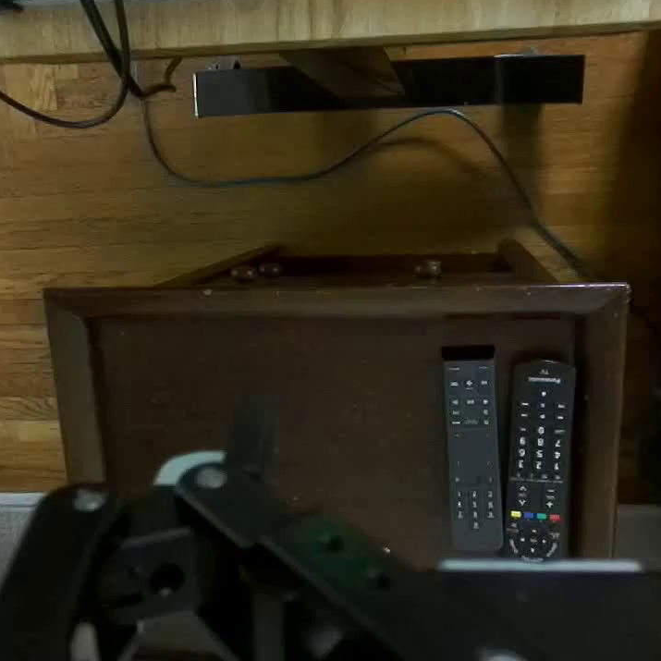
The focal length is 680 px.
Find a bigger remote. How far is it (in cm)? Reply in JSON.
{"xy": [543, 377], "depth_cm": 55.6}
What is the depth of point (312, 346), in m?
0.615
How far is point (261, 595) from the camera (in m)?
0.097
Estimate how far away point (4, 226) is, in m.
1.373
